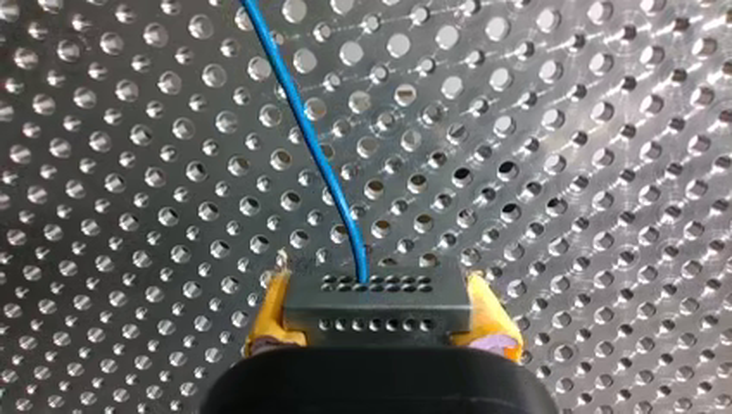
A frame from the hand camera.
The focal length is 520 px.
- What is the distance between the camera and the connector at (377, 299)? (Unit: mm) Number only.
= 122
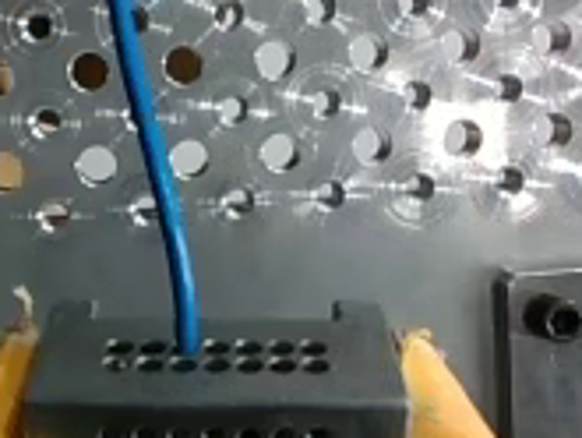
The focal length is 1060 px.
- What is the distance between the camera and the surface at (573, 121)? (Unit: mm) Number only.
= 241
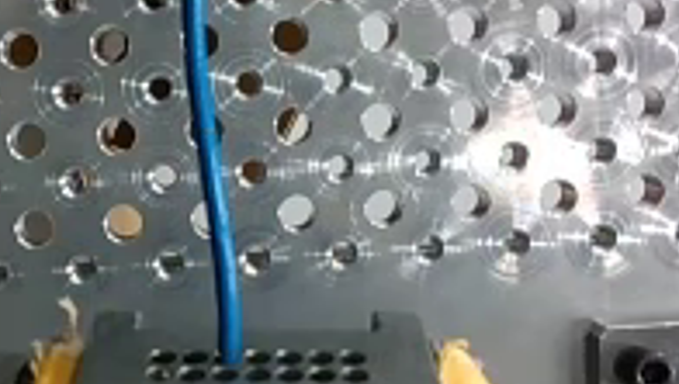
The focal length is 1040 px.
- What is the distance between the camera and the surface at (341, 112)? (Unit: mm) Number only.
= 238
